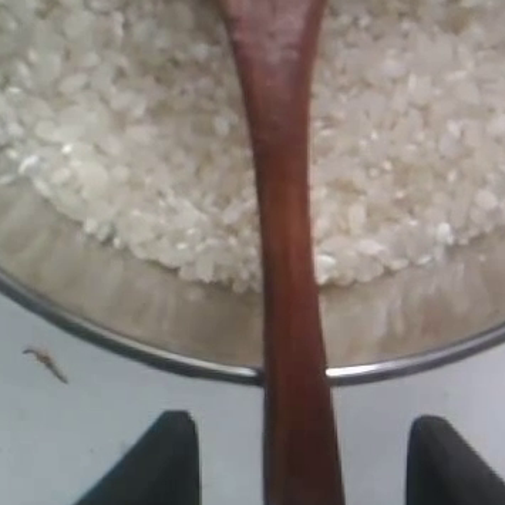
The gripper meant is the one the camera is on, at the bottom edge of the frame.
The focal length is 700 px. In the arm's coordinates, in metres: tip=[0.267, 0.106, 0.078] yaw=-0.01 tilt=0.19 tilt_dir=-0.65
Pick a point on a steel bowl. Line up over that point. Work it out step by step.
Steel bowl: at (418, 319)
Where the gripper would land: (302, 495)
Gap right in the picture ≈ 0.024 m
Gap up in the picture ≈ 0.023 m
Picture right, in the arm's axes = (cos(yaw), sin(yaw)) = (cos(-0.01), sin(-0.01)) = (1.000, -0.010)
Picture up, in the arm's axes = (-sin(yaw), cos(yaw)) = (0.010, 1.000)
Move = gap right * picture right + gap up * picture up = 0.024 * (1.000, -0.010) + 0.023 * (0.010, 1.000) = (0.024, 0.023) m
New position = tip + move = (0.267, 0.106) + (0.024, 0.023) = (0.291, 0.129) m
Length of the move = sqrt(0.024^2 + 0.023^2) = 0.033 m
Lined up before the move (within 0.02 m)? 0.033 >= 0.02, so no
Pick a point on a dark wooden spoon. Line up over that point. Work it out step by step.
Dark wooden spoon: at (270, 32)
Where the gripper would land: (302, 495)
Gap right in the picture ≈ -0.005 m
Gap up in the picture ≈ 0.073 m
Picture right, in the arm's axes = (cos(yaw), sin(yaw)) = (cos(-0.01), sin(-0.01)) = (1.000, -0.010)
Picture up, in the arm's axes = (-sin(yaw), cos(yaw)) = (0.010, 1.000)
Move = gap right * picture right + gap up * picture up = -0.005 * (1.000, -0.010) + 0.073 * (0.010, 1.000) = (-0.004, 0.073) m
New position = tip + move = (0.267, 0.106) + (-0.004, 0.073) = (0.263, 0.179) m
Length of the move = sqrt((-0.004)^2 + 0.073^2) = 0.073 m
Lined up before the move (within 0.02 m)? 0.073 >= 0.02, so no
